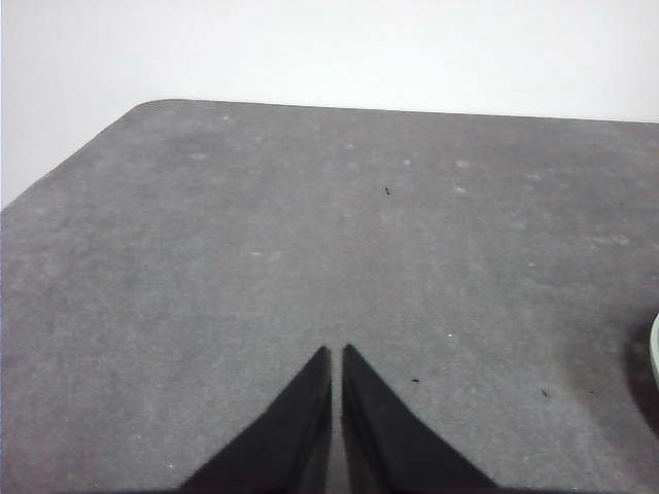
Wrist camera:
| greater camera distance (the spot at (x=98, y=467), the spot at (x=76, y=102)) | spot at (x=76, y=102) |
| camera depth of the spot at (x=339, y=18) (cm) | 64 |
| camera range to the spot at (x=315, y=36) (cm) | 65 |
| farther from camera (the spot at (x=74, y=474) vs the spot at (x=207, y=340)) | spot at (x=207, y=340) |
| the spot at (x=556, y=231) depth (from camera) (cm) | 42 |
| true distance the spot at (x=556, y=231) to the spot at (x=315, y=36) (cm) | 43 |
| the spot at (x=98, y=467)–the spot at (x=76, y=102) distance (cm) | 64 |
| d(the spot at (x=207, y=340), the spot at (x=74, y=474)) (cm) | 10 |
